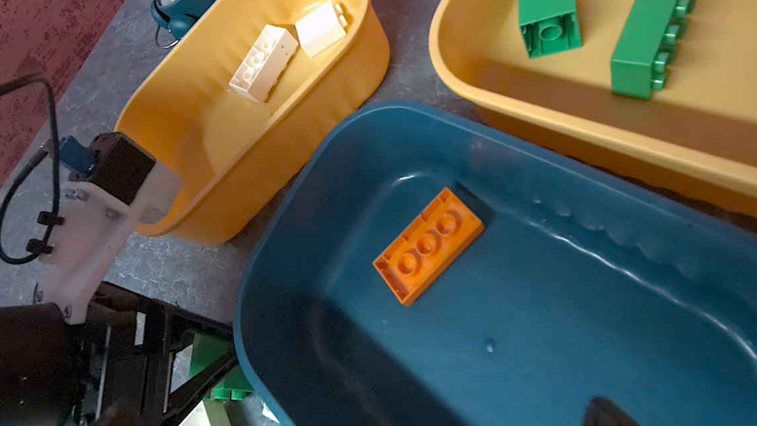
If the items were listed from top to bottom as they appear in the image, would the green brick at 663,6 come after the orange brick at 446,225?
=> No
If I'm facing the camera, should I look to my left or right of the orange brick at 446,225 to find the green brick at 663,6?
=> Left
